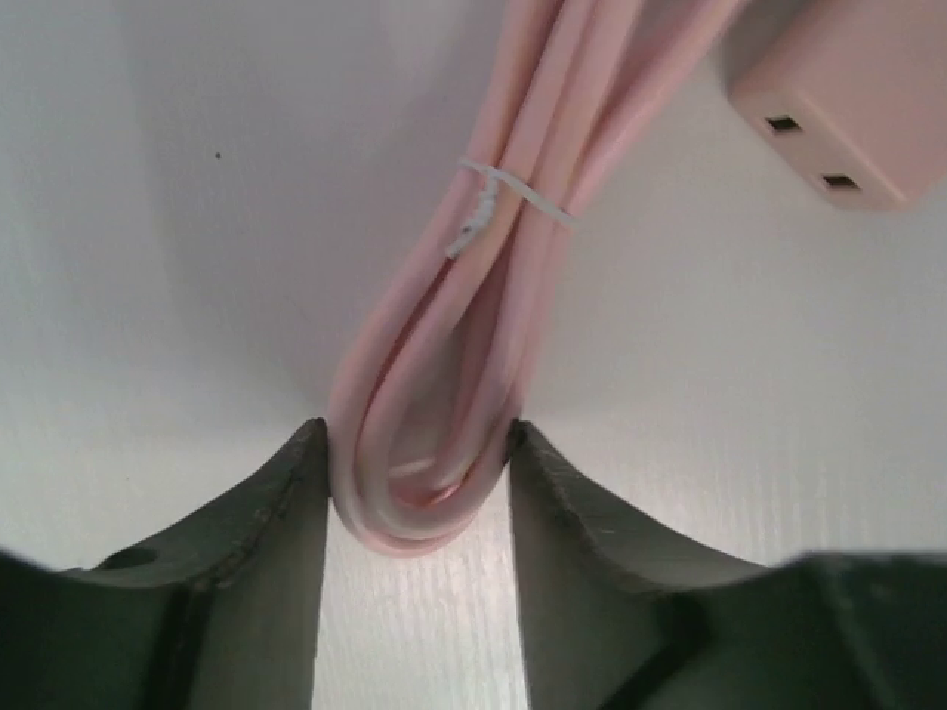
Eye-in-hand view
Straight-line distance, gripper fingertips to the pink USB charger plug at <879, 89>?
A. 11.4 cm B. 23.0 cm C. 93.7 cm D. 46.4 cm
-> A
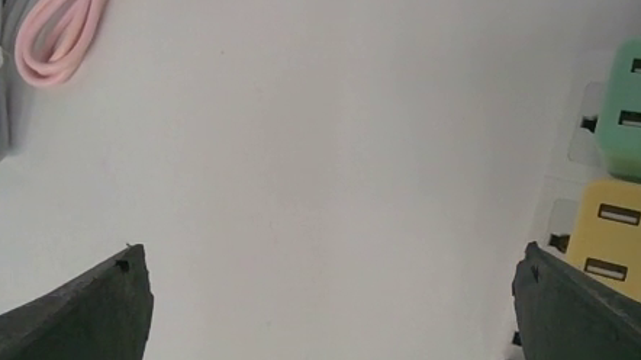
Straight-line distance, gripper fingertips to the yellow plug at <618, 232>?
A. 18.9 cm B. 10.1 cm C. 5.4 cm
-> B
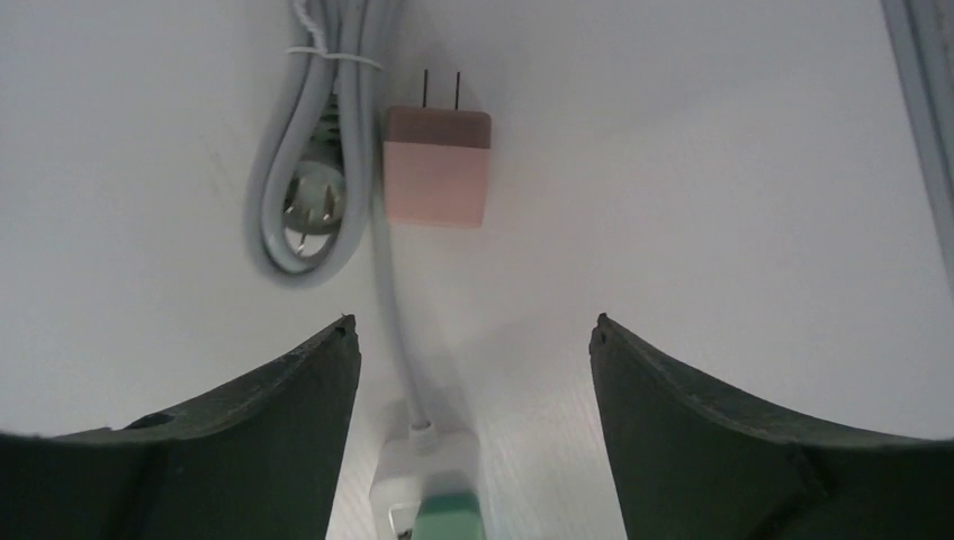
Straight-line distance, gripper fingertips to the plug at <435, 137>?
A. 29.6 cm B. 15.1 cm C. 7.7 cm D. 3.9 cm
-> C
